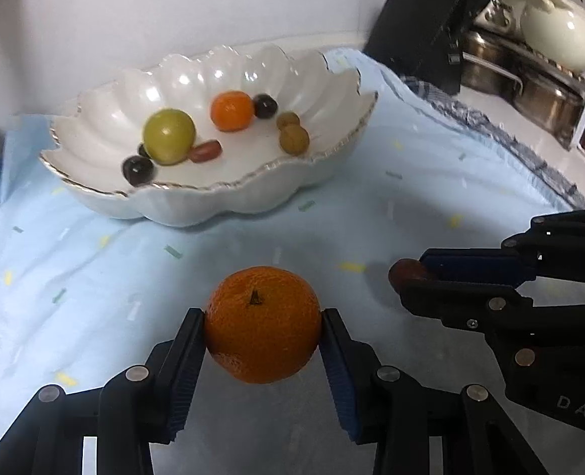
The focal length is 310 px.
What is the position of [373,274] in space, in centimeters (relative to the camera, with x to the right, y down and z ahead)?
(5.3, 2.3, 19.3)

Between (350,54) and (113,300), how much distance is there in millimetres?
456

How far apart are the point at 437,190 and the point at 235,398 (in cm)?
22.7

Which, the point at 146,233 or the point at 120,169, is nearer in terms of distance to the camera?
the point at 146,233

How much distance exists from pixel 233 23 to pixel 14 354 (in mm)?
440

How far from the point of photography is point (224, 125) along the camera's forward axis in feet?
0.924

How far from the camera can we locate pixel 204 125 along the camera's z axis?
302 millimetres

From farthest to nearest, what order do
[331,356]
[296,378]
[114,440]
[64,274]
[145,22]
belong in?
[145,22]
[64,274]
[296,378]
[331,356]
[114,440]

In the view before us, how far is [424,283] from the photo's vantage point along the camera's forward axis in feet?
0.416

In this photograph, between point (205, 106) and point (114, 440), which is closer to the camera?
point (114, 440)

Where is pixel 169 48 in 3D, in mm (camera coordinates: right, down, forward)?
(-148, -239, 313)

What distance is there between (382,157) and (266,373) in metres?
0.238

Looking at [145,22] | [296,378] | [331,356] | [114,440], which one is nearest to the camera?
[114,440]

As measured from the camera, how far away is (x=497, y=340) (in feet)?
0.286

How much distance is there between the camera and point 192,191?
14.6cm

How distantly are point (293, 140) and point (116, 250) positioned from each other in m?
0.167

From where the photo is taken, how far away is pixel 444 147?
0.302m

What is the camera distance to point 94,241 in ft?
0.655

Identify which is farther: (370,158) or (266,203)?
(370,158)

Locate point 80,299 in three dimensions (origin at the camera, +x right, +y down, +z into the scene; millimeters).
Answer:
(-139, 42, 166)

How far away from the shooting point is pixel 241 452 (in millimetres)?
121

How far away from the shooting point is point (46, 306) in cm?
15.8

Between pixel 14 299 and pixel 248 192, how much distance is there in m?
0.195
